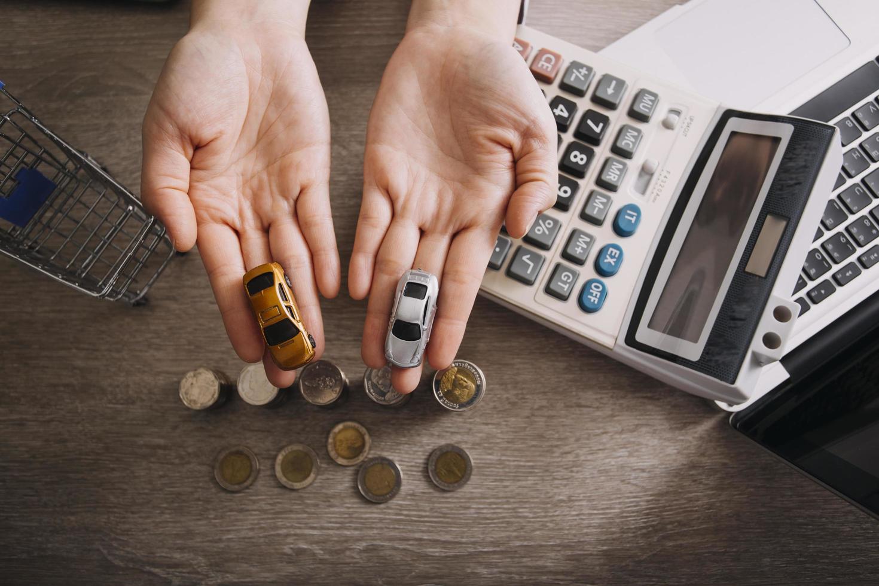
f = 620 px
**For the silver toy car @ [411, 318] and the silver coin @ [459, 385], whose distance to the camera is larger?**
Looks like the silver coin.

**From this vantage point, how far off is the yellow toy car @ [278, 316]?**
The camera is 26.5 cm from the yellow toy car @ [278, 316].

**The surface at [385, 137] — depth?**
Around 31.5 cm.

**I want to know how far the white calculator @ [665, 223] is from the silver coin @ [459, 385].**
12.9 cm or so.

